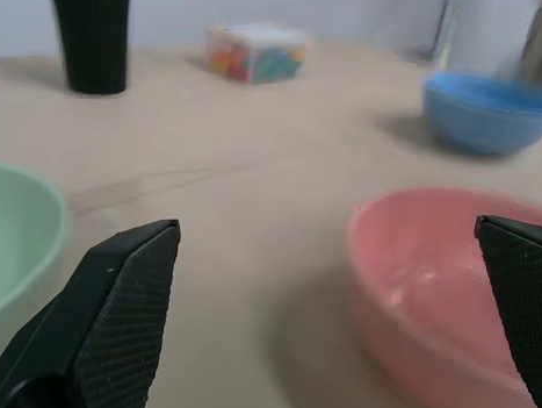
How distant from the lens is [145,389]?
8.1cm

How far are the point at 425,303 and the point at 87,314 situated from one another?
213mm

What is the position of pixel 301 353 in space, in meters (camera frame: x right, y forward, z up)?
(0.014, 0.216, -0.070)

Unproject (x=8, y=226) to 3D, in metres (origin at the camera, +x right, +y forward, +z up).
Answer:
(-0.130, 0.233, -0.011)

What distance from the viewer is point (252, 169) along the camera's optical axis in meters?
0.385

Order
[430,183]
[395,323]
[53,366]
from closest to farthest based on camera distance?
[53,366]
[395,323]
[430,183]

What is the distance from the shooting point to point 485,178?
41.0cm

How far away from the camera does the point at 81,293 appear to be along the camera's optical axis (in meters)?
0.068

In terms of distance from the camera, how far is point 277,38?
1.956ft

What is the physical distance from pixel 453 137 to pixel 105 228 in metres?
0.331

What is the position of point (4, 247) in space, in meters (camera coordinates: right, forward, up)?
(-0.132, 0.233, -0.021)

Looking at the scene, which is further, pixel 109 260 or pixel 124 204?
pixel 124 204

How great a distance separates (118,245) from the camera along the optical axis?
81 millimetres

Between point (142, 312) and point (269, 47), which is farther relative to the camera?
point (269, 47)

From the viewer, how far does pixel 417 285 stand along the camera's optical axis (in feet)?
0.842

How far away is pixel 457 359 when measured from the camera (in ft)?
0.457

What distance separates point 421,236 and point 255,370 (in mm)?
120

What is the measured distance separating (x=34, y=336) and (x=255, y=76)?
1.832 feet

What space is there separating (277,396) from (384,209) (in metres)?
0.106

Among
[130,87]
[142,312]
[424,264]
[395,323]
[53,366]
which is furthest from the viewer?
[130,87]

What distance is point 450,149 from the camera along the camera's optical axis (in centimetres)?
46.5

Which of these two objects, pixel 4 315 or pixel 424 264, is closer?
pixel 4 315

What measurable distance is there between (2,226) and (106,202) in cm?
8.7
